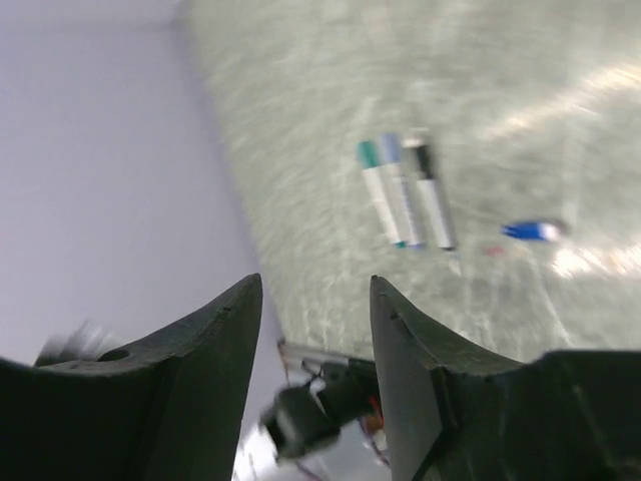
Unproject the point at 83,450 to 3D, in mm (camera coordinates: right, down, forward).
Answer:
(-31, 27, 49)

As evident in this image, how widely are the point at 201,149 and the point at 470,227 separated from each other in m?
0.637

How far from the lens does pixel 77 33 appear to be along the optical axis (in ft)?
2.440

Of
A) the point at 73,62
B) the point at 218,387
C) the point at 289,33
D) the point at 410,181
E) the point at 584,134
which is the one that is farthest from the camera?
the point at 73,62

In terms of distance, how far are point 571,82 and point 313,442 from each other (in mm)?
457

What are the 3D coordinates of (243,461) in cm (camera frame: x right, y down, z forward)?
(-10.8, 28.7, 50.2)

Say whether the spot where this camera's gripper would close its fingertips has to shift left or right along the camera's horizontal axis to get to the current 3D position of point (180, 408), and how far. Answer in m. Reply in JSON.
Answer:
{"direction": "left", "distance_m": 0.021}

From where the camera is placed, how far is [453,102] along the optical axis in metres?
0.331

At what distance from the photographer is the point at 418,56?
13.66 inches

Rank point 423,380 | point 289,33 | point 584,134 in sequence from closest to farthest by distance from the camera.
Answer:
point 423,380, point 584,134, point 289,33

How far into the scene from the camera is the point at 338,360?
63.2 centimetres

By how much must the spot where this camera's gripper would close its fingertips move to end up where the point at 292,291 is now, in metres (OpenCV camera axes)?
(-0.058, 0.076, 0.558)

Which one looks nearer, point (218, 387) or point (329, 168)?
point (218, 387)

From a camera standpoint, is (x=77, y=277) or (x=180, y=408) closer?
(x=180, y=408)

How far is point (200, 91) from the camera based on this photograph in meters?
0.839

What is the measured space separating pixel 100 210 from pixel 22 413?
781mm

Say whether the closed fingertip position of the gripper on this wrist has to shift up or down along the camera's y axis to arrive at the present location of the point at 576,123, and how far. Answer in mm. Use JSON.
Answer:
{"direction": "up", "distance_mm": 94}

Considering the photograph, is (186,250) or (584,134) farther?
(186,250)

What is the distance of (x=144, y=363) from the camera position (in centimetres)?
6.8

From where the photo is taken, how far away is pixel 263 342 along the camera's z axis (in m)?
0.831

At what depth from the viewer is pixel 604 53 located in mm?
235

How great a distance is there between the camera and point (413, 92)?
0.363 metres

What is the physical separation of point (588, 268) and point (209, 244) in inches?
26.55

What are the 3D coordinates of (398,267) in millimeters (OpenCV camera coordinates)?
(80, 33, 449)

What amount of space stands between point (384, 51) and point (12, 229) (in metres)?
0.662

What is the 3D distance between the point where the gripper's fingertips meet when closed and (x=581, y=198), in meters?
0.219

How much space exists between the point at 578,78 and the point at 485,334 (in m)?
0.227
